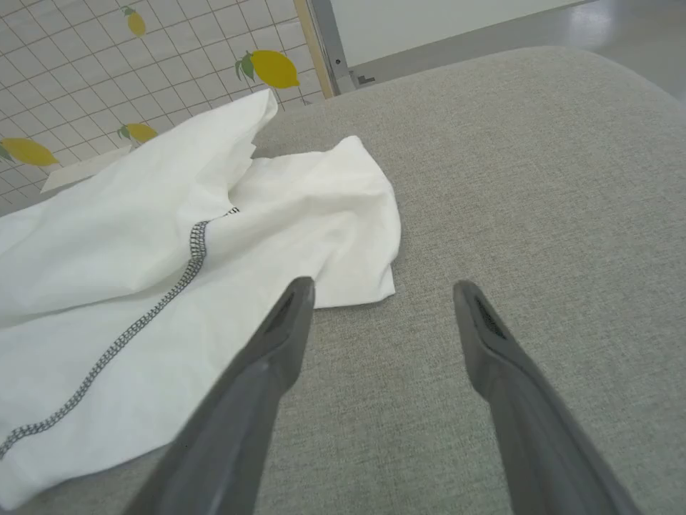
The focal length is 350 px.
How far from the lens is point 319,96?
2.624ft

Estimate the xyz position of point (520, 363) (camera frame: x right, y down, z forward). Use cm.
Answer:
(4.0, 2.4, 7.7)

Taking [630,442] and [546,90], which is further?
[546,90]

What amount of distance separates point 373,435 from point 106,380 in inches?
5.74

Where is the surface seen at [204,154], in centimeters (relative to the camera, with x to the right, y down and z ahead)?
(-8.8, -6.6, 23.3)

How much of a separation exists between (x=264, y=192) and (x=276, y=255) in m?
0.054

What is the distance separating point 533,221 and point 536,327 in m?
0.069

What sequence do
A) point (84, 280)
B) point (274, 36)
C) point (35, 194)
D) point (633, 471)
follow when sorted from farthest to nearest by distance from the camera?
point (35, 194) > point (274, 36) > point (84, 280) > point (633, 471)

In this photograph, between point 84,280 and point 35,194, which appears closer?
point 84,280

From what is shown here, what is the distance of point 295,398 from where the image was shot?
0.562 feet

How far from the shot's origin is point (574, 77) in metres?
0.285

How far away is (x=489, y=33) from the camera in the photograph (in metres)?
0.924

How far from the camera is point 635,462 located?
5.13 inches

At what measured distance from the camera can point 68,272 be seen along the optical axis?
0.723ft

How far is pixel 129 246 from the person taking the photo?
22.2cm

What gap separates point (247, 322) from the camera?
195mm

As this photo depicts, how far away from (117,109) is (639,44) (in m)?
1.263
